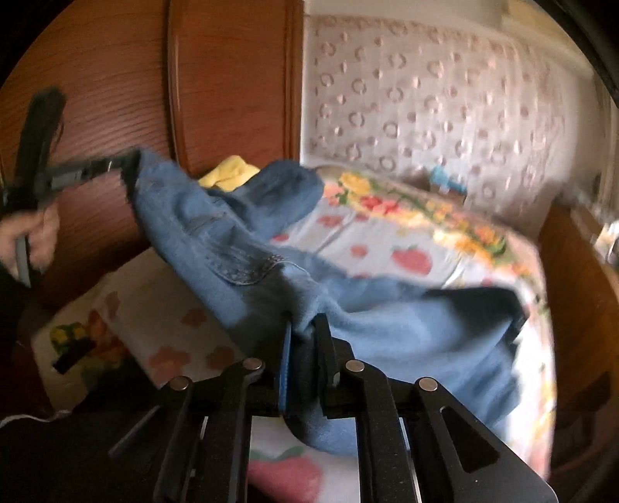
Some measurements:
When you look at this picture and think about how far things are from the camera, which would you say is nearer, the spot at pixel x=249, y=152 or the spot at pixel x=238, y=183?
Answer: The spot at pixel x=238, y=183 is closer to the camera.
Answer this for the image: the spot at pixel x=309, y=159 closer to the camera than the spot at pixel x=217, y=355? Return a boolean.
Answer: false
what is distance of the spot at pixel x=191, y=311 to the camera
Answer: The depth is 274 millimeters.
Need depth of the spot at pixel x=354, y=109 from the camera.
Answer: About 1731 millimeters.
I want to know how far the spot at pixel x=470, y=155 is from the camera.
Answer: 1413 millimeters.
Tell me how far it is between the spot at pixel x=249, y=152 and the spot at pixel x=470, y=155.
Answer: About 1642 millimeters.
